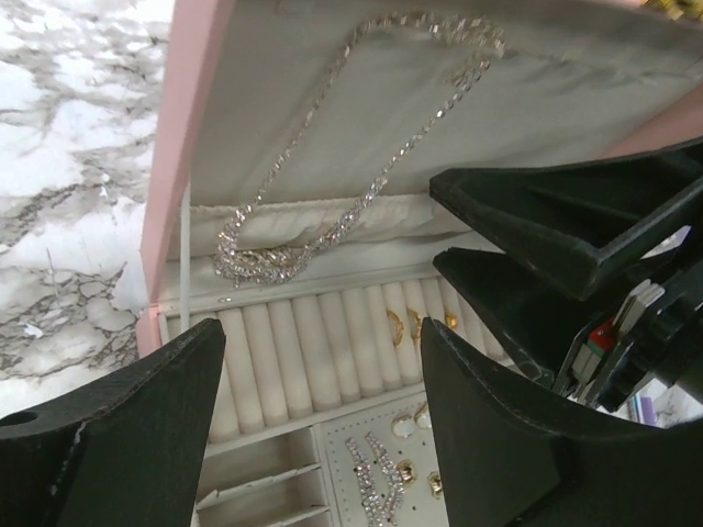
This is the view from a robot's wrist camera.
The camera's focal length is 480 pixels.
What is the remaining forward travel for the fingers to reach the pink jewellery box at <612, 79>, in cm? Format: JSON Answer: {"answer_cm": 8.9}
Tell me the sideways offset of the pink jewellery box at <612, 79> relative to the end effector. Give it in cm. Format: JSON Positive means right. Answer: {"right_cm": 11.1}
